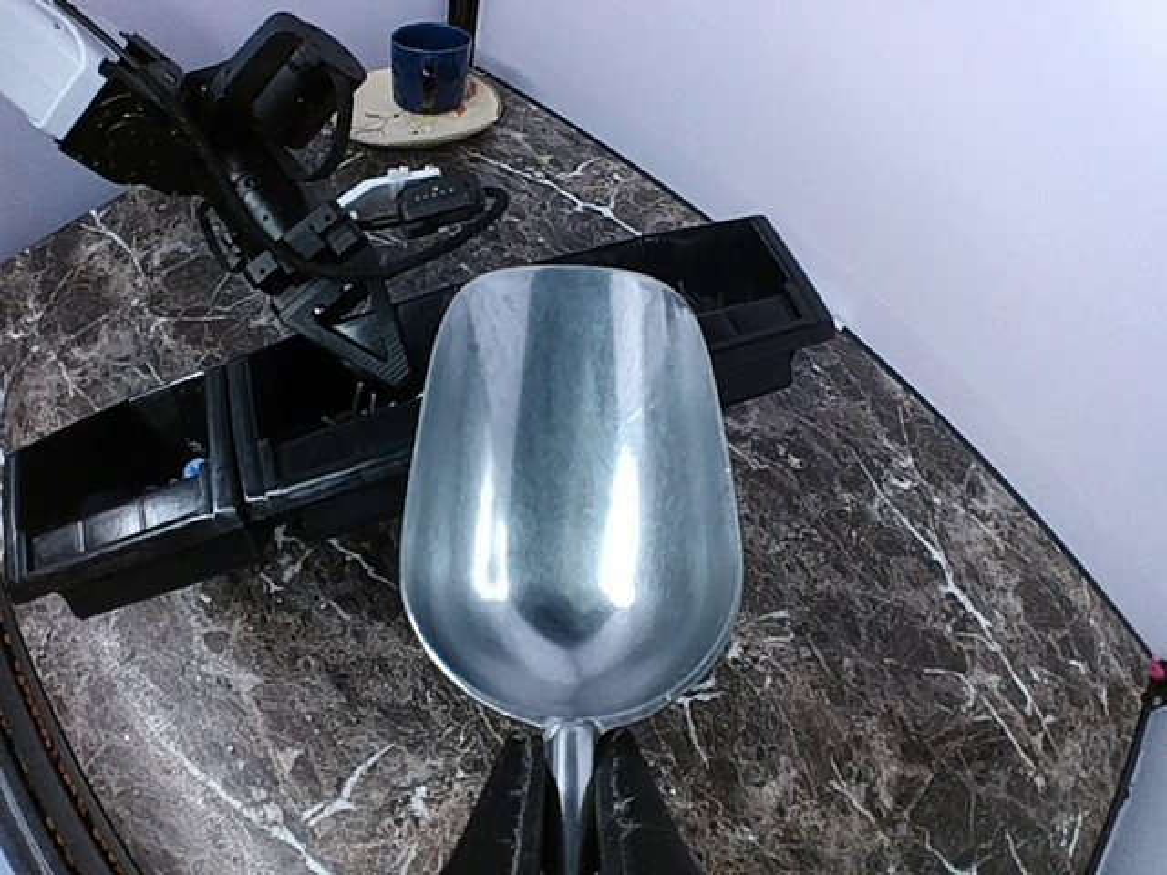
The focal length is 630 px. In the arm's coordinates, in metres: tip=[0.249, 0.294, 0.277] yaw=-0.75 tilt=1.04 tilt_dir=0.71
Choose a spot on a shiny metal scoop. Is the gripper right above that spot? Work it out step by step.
Shiny metal scoop: pixel (573, 536)
Going straight down, the gripper lands at: (568, 755)
Error right in the picture ~ -0.001 m
Error up in the picture ~ 0.038 m
Picture right, in the arm's axes = (cos(yaw), sin(yaw)) = (cos(-0.75), sin(-0.75)) = (0.732, -0.682)
Picture up, in the arm's axes = (-sin(yaw), cos(yaw)) = (0.682, 0.732)
Move = error right * picture right + error up * picture up = -0.001 * (0.732, -0.682) + 0.038 * (0.682, 0.732) = (0.025, 0.028) m
New position = tip + move = (0.249, 0.294) + (0.025, 0.028) = (0.274, 0.322) m
Length of the move = sqrt(0.025**2 + 0.028**2) = 0.038 m
Lined up (within 0.02 m)? 0.038 >= 0.02, so no
